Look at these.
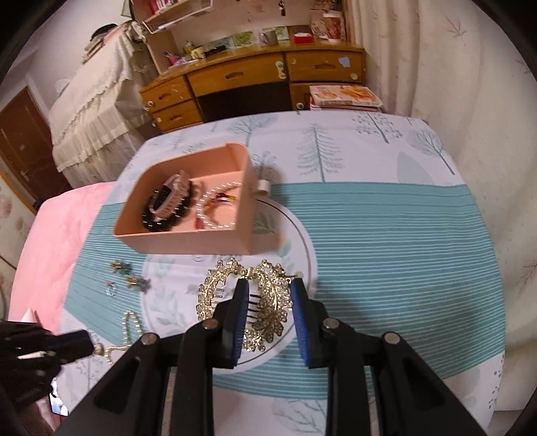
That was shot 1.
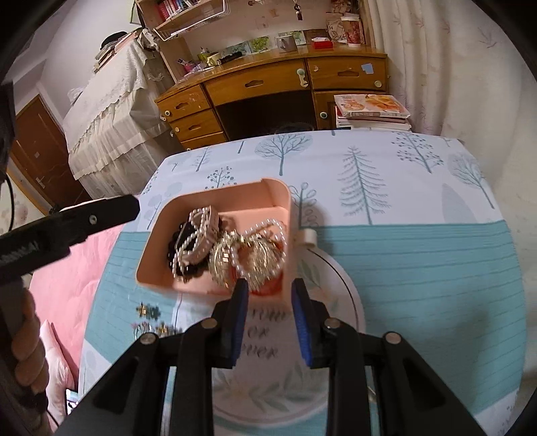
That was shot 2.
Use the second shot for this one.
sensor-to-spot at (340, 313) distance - 16.9 cm
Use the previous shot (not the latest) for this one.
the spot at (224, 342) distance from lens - 7.2 cm
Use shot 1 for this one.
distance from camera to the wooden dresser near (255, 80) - 76.7 cm
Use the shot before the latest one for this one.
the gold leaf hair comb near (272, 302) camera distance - 11.9 cm
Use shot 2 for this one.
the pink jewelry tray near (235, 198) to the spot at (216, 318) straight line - 18.2 cm
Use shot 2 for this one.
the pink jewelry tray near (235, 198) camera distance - 24.8 cm
